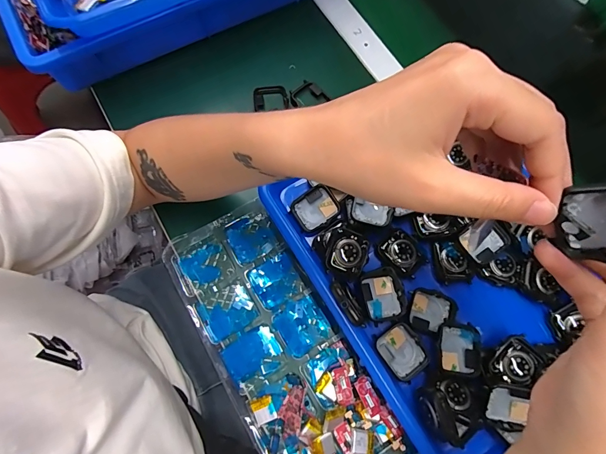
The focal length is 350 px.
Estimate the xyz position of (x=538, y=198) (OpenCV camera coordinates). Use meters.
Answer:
(0.101, -0.012, 0.152)

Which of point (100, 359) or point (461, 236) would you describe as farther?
point (461, 236)

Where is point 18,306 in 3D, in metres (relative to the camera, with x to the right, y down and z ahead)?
(-0.186, 0.052, 0.230)

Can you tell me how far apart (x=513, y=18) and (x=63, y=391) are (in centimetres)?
195.4

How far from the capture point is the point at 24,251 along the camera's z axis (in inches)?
9.06

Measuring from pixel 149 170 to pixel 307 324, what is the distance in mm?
192

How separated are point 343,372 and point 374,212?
0.478 feet

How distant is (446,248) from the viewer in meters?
0.334

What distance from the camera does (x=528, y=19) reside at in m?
1.495

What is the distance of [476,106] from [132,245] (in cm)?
86.6

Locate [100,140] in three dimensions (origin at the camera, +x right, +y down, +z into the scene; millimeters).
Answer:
(-159, -68, 277)

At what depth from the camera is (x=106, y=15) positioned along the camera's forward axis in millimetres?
333

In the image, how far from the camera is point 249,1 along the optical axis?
41.4 centimetres

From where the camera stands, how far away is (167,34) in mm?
400

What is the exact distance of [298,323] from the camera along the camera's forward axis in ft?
1.079

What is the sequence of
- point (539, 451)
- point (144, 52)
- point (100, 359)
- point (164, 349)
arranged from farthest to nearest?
point (164, 349), point (144, 52), point (100, 359), point (539, 451)

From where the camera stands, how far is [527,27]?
1531 mm

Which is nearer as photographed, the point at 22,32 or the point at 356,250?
the point at 356,250

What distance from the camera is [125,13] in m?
0.343

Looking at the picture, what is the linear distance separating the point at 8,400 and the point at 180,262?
0.167 m

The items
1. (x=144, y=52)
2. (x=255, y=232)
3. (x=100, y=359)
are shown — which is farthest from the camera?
(x=144, y=52)

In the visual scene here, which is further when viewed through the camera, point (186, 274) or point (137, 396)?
point (186, 274)

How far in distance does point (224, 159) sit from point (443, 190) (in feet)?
0.427
